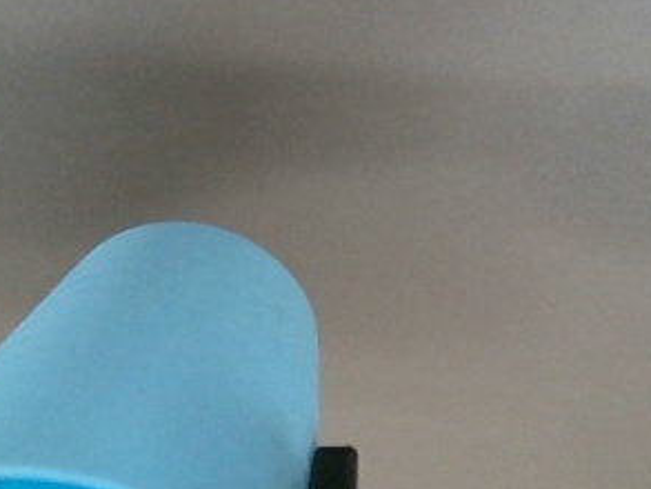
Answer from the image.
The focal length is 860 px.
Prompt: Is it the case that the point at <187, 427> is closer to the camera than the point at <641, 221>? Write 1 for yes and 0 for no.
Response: 1

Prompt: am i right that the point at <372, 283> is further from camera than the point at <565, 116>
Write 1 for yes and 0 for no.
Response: 1

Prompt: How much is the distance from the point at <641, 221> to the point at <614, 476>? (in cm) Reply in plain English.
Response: Best guess: 13 centimetres.

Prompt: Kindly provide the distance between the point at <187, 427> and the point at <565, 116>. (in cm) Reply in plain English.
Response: That's roughly 20 centimetres.

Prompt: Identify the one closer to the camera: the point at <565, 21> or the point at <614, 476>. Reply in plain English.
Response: The closer one is the point at <565, 21>.

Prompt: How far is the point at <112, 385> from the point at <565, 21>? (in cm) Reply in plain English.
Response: Just about 20 centimetres.

